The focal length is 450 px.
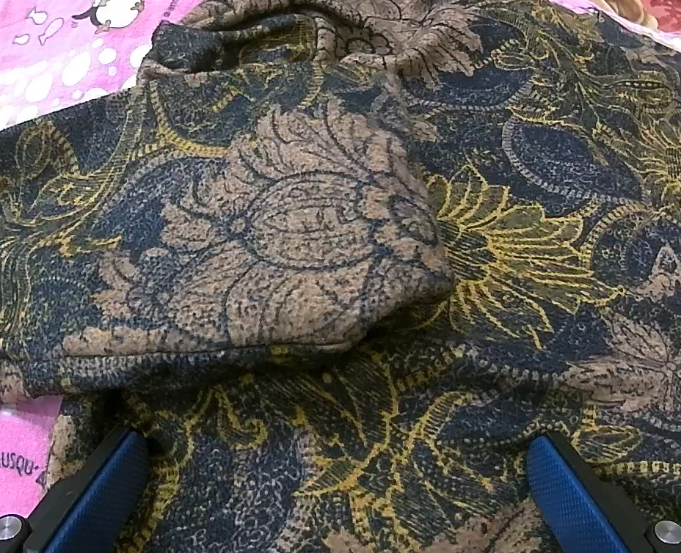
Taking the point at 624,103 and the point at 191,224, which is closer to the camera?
the point at 191,224

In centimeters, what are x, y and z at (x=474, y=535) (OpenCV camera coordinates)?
(3.1, 5.8, 8.7)

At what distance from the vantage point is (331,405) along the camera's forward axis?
0.11 m

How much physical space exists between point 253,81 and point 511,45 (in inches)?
5.35

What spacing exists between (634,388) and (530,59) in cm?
16.6

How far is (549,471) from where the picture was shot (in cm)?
8.9

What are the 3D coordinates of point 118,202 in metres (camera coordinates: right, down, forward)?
(-0.071, -0.025, 0.131)

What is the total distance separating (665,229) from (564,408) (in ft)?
0.36

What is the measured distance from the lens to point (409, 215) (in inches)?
4.44

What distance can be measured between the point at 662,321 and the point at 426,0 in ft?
0.68

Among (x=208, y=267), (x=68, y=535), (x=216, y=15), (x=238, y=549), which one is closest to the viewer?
(x=68, y=535)

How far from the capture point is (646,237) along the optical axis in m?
0.14

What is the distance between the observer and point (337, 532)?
0.288 ft

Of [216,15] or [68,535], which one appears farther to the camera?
[216,15]

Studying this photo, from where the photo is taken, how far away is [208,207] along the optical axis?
0.12m

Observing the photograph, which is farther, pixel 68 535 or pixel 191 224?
pixel 191 224

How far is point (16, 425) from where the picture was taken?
10.2 centimetres

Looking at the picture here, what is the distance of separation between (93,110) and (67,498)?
0.14 m

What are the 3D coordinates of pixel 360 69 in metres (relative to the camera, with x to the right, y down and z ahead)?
(0.008, -0.085, 0.172)

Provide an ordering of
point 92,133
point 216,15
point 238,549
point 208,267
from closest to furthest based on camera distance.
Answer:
point 238,549 < point 208,267 < point 92,133 < point 216,15

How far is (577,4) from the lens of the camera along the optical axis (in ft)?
1.07

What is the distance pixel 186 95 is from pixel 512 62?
0.509 ft

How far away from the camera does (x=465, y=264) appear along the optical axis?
5.70 inches
